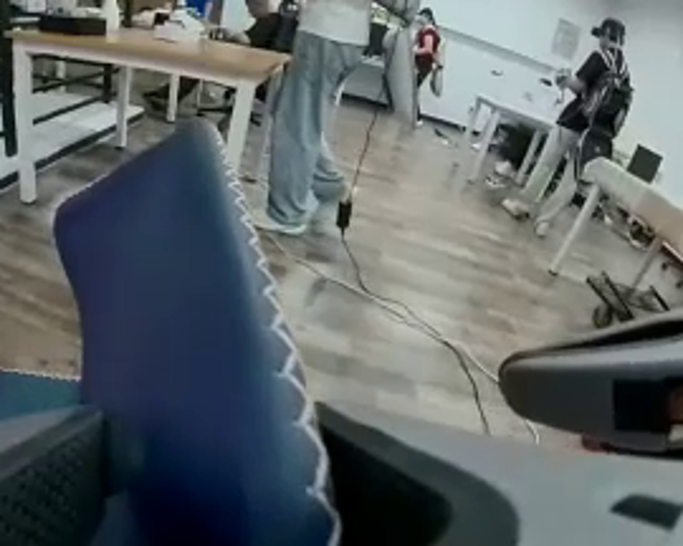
> Where along the depth axis is the spot at column 484, row 39, counting from the camera?
(a) 1.16 m
(b) 5.07 m
(c) 1.90 m
(d) 3.10 m
b
> From where this photo was taken, how far away is the spot at column 433, row 339?
(a) 0.89 m
(b) 0.52 m
(c) 1.53 m
(d) 0.31 m
c
> How far does the spot at column 497, row 208 lie from the point of view of this shot?
(a) 5.98 m
(b) 19.94 m
(c) 10.92 m
(d) 3.28 m
d
> Is the spot at column 459, row 271 farther from the camera than the spot at column 476, row 190, or is it the other way around?
(a) the spot at column 459, row 271
(b) the spot at column 476, row 190
b
> Ranking the spot at column 165, row 44 and the spot at column 476, row 56 by distance from the camera, which comes out farther?
(a) the spot at column 165, row 44
(b) the spot at column 476, row 56
b
> Estimate the true distance between the spot at column 433, row 339 and the spot at column 484, row 39.
(a) 5.29 m
(b) 1.40 m
(c) 2.72 m
(d) 0.72 m
a
